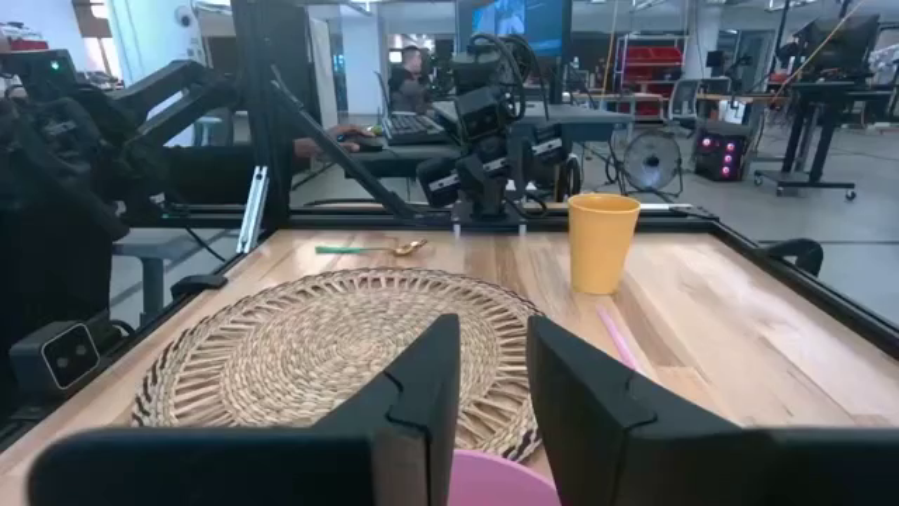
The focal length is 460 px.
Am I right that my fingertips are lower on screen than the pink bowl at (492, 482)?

no

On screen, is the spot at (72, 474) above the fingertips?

no

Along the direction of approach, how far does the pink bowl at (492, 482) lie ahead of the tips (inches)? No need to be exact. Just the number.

3

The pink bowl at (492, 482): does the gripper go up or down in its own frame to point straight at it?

down

